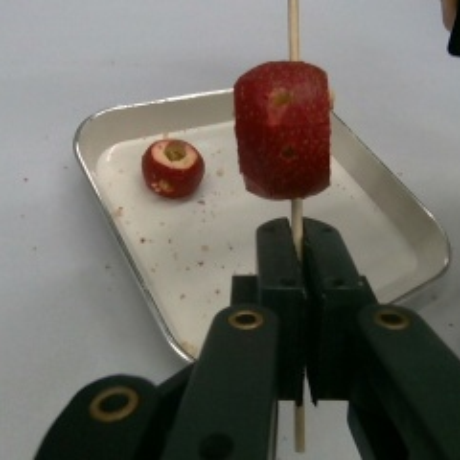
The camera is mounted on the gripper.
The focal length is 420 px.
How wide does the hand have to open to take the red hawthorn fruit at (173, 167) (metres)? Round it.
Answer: 0.03 metres wide.
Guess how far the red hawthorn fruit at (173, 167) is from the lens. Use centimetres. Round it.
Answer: Its depth is about 19 centimetres.
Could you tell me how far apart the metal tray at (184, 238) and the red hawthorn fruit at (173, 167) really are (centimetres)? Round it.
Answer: ~3 centimetres
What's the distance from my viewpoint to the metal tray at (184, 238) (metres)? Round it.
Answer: About 0.19 metres.
